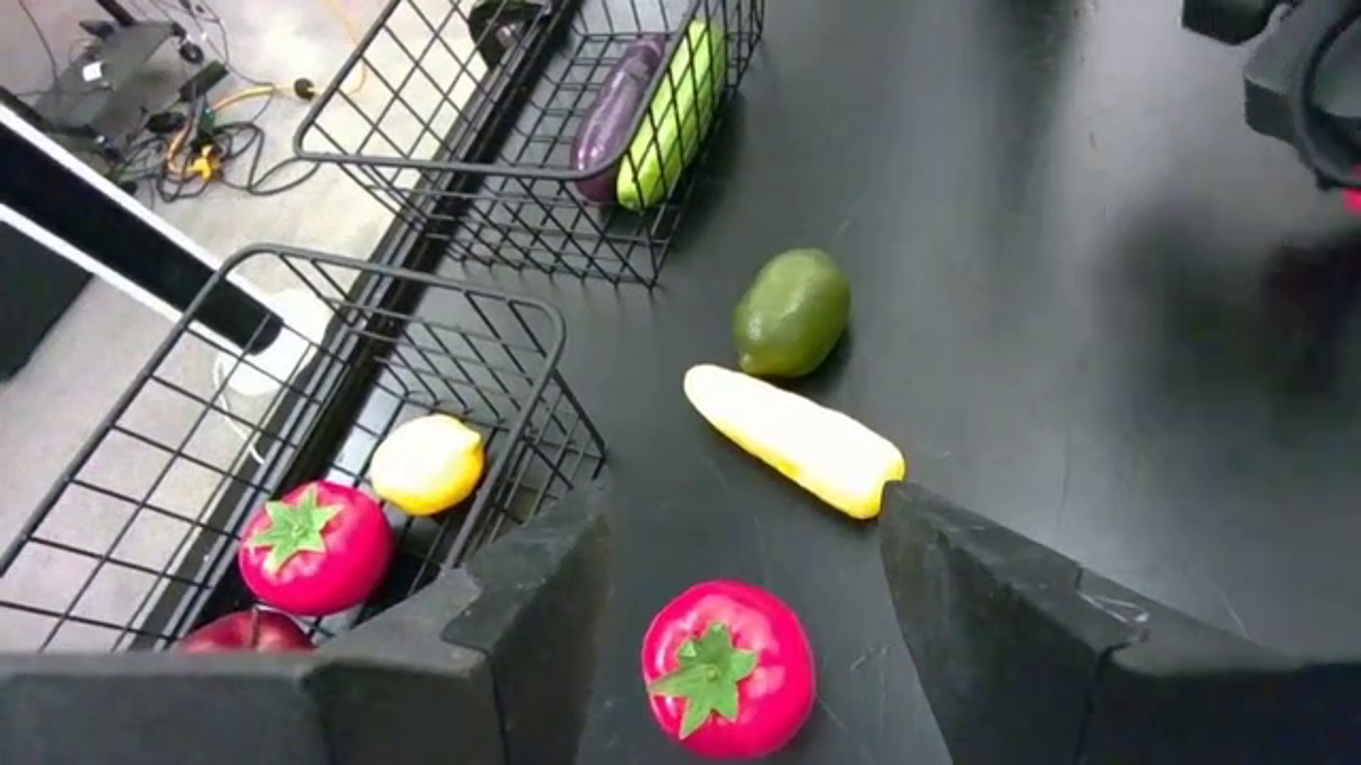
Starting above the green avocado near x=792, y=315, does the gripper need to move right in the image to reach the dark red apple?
no
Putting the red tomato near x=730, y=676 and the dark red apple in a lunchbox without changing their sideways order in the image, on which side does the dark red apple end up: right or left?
left
